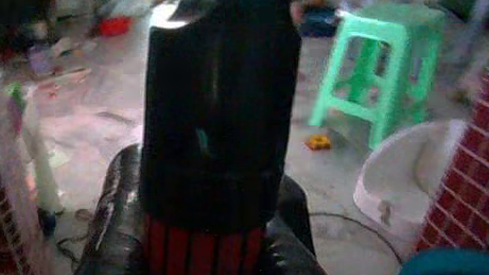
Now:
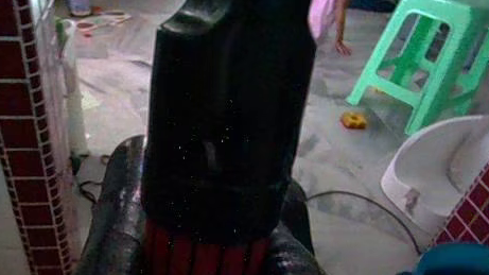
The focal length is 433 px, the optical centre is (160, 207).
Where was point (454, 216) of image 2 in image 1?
[427, 222]
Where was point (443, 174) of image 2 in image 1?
[412, 182]
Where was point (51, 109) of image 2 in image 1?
[9, 180]
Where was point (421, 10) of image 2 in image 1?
[361, 32]
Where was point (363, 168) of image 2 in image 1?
[334, 186]
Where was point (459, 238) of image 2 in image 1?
[436, 244]
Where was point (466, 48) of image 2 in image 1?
[409, 61]
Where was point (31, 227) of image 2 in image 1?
out of view
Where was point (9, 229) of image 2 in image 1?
out of view
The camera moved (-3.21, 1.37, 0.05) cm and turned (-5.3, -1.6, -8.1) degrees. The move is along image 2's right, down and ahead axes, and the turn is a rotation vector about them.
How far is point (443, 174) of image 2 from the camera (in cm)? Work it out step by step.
In image 1: (412, 182)
Lens distortion: small
Corrected for the turn = (412, 182) rotated by (5.3, 1.6, 8.1) degrees = (434, 178)
Shift in x = 434 - 443 = -9 px, too small to triangulate
Depth ~ 128.2 cm
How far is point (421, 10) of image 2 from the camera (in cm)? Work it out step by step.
In image 1: (361, 32)
Lens distortion: small
Corrected for the turn = (361, 32) rotated by (5.3, 1.6, 8.1) degrees = (411, 14)
Shift in x = 411 - 421 = -10 px
Pixels from centre = 411 - 160 = 251 px
Depth = (focal length * move right - pixels from centre * move ahead) / shift = (433 * (-3.21) - 251 * 0.05) / (-10) = (-1389.93 - 12.55) / (-10) = -1402.48 / (-10) = 140.2 cm
